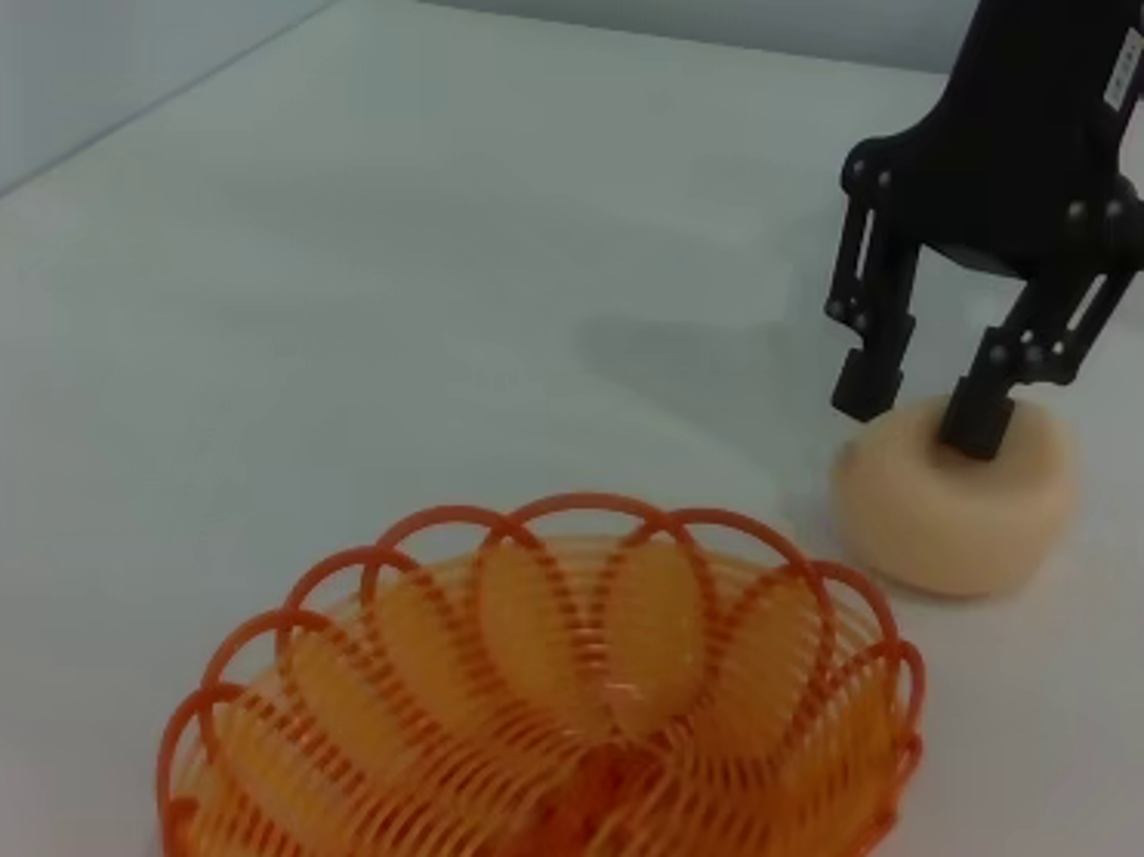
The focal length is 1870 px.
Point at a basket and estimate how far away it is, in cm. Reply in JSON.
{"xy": [547, 796], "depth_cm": 40.5}
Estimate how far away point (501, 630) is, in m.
0.434
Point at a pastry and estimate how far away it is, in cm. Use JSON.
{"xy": [957, 504], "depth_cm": 48.9}
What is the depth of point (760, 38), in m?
0.949
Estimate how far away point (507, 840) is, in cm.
39.2
